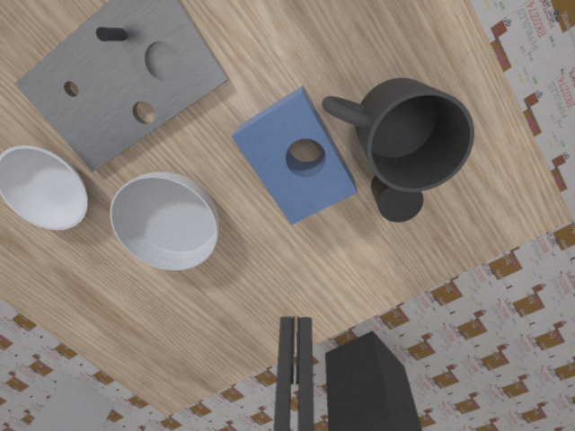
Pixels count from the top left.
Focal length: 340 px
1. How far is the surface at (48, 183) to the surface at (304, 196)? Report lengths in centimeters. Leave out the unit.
27.7
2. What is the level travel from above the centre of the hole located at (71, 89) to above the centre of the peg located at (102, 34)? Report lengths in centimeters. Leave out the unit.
7.2
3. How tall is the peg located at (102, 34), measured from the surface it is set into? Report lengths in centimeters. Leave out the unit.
2.9
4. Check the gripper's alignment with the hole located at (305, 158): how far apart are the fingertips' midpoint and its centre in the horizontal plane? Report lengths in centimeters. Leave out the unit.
0.8
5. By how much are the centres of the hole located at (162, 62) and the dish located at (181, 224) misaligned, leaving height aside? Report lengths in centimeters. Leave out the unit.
15.2
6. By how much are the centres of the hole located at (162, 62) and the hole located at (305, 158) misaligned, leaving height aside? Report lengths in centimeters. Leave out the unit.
14.6
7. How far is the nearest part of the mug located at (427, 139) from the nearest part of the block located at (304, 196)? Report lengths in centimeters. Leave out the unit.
0.9
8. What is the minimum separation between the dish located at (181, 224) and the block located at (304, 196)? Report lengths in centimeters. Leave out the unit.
6.2
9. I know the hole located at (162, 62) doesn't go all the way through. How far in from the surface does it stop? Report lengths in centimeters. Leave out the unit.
0.7
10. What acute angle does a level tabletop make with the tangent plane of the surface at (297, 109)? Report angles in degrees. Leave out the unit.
0
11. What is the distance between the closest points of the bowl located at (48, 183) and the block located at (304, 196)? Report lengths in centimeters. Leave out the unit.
16.8
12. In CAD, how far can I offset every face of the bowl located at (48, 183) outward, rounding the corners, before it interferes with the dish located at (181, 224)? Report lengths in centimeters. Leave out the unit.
3.0
